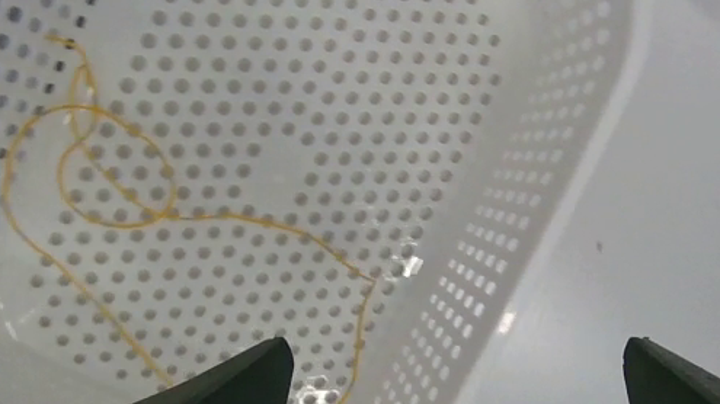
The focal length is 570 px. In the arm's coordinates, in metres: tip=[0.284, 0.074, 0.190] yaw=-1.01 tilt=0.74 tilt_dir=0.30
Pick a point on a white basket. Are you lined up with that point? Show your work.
White basket: pixel (408, 93)
Where the gripper would land if lowered vertically: (371, 262)
Error right in the image ~ 0.022 m
Error up in the image ~ 0.093 m
Image right, in the arm's axes = (cos(yaw), sin(yaw)) = (cos(-1.01), sin(-1.01)) = (0.532, -0.847)
Image up, in the arm's axes = (-sin(yaw), cos(yaw)) = (0.847, 0.532)
Move = error right * image right + error up * image up = 0.022 * (0.532, -0.847) + 0.093 * (0.847, 0.532) = (0.090, 0.031) m
Target = tip + move = (0.284, 0.074) + (0.090, 0.031) = (0.374, 0.105) m
Length of the move = sqrt(0.090**2 + 0.031**2) = 0.095 m
Lined up (within 0.02 m)? 0.095 >= 0.02, so no
